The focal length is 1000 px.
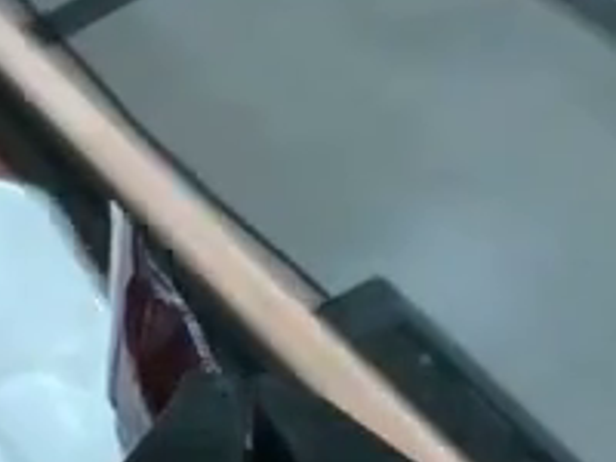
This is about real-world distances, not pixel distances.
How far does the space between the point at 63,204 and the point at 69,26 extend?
54.28 inches

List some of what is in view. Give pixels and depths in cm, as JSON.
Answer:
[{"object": "dark mini bar", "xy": [158, 349], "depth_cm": 12.9}]

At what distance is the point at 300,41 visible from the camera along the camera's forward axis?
1603mm

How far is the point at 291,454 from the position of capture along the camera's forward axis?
8.5cm

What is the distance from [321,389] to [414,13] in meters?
1.43

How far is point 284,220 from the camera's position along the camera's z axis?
4.559 feet

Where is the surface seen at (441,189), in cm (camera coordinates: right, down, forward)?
(17.7, -5.7, 143.2)

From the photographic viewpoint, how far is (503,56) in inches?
62.65

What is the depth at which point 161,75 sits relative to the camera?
5.108 feet

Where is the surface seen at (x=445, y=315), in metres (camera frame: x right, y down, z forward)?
(0.166, 0.108, 1.307)

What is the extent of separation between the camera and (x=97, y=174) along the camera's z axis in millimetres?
321

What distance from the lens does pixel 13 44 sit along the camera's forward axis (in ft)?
1.20

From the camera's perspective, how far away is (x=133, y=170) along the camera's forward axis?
0.33 meters
